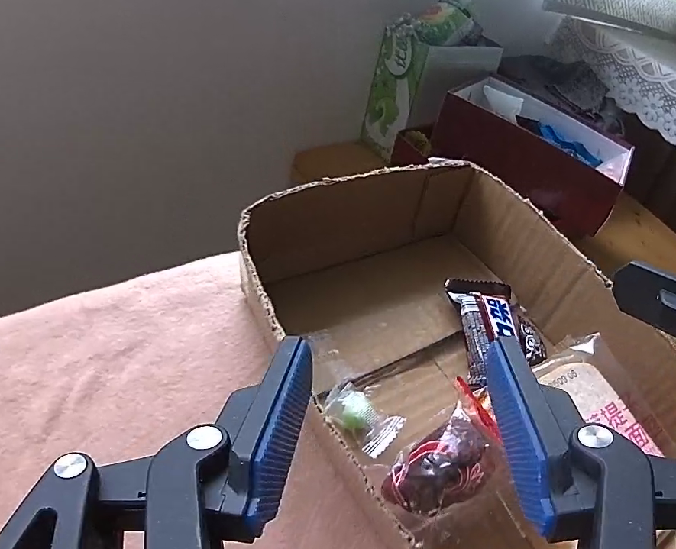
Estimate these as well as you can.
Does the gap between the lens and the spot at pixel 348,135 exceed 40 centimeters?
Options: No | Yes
Yes
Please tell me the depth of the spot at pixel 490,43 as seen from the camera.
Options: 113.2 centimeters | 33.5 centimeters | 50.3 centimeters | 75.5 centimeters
75.5 centimeters
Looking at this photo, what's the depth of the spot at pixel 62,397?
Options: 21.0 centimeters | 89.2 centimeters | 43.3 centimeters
21.0 centimeters
